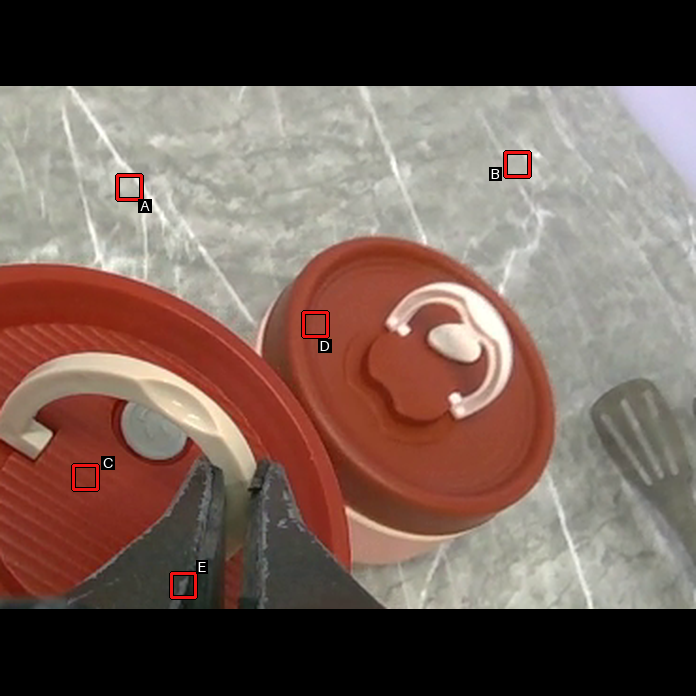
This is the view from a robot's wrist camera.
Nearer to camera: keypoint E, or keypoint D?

keypoint E

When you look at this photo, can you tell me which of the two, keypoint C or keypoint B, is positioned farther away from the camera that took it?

keypoint B

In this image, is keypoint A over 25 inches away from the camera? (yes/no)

no

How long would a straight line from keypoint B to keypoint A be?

12.3 inches

